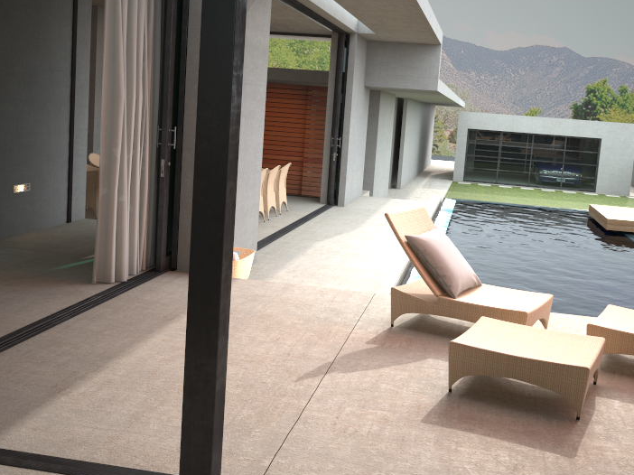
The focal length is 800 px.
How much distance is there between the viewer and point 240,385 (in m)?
4.46

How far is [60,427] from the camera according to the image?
377 centimetres

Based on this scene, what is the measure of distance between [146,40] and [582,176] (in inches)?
1055

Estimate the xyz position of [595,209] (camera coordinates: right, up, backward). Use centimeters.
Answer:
(553, 56, -1565)

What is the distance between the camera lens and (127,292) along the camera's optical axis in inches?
251

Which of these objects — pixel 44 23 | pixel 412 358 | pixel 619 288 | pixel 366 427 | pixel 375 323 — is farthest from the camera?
pixel 619 288

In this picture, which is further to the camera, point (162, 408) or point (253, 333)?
point (253, 333)

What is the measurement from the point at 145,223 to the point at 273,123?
13.2m

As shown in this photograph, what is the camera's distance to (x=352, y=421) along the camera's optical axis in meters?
4.05

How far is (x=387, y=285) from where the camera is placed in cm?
860

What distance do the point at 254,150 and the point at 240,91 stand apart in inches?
236

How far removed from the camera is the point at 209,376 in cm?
292

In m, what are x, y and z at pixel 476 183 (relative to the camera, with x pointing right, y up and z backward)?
(6.31, 2.13, -31.30)

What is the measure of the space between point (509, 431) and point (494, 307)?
1.49 meters

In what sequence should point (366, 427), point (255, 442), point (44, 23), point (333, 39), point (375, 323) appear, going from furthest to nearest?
point (333, 39), point (44, 23), point (375, 323), point (366, 427), point (255, 442)

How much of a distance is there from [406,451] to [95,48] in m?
11.4

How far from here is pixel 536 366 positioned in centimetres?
430

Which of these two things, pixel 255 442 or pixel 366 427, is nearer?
pixel 255 442

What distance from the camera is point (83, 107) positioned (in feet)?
30.8

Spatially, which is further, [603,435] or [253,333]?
[253,333]

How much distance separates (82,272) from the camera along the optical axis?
22.5 feet

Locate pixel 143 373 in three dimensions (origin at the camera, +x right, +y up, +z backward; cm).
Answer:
(-98, -76, -455)

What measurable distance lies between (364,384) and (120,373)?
137cm
